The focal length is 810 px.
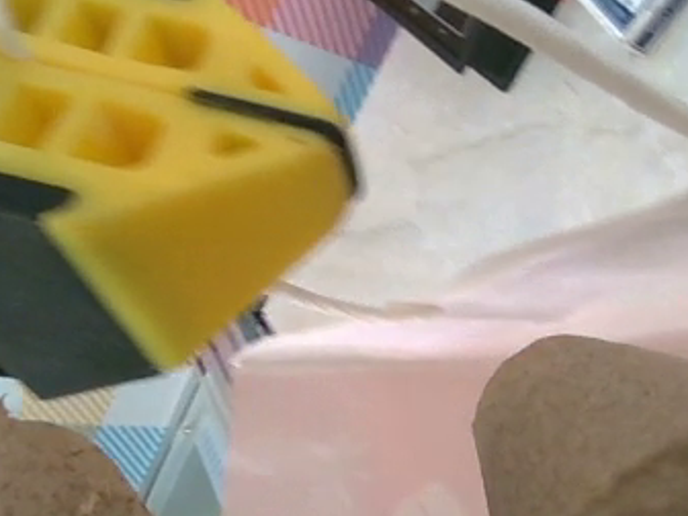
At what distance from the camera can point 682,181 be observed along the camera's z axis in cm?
41.5

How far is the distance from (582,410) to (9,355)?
9.3cm

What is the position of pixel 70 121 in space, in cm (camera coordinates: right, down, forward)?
(-3.6, -1.8, 10.7)

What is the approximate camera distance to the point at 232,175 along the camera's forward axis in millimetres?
105

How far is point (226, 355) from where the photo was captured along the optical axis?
2.542 ft

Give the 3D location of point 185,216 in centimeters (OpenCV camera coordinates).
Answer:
(-2.0, -0.5, 10.4)

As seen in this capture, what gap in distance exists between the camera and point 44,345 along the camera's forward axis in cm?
12.4

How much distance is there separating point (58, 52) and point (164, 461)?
2.618 feet

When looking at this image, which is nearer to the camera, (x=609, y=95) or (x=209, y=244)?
(x=209, y=244)

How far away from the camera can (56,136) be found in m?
0.106

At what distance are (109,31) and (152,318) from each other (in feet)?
0.148

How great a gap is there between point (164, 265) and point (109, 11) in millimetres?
42

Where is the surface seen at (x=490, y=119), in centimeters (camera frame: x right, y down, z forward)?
(9.7, -9.0, 53.9)

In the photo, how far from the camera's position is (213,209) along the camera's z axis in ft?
0.345

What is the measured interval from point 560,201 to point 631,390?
16.44 inches

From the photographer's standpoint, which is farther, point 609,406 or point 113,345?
point 113,345

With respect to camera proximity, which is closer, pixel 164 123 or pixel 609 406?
pixel 609 406

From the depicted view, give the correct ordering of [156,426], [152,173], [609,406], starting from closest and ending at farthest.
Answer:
[609,406]
[152,173]
[156,426]

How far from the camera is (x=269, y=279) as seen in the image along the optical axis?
117mm

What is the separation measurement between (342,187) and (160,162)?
0.084ft

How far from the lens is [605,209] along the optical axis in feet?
1.478

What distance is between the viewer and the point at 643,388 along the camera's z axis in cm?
7.4

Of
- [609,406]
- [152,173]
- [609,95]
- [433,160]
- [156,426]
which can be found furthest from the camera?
[156,426]
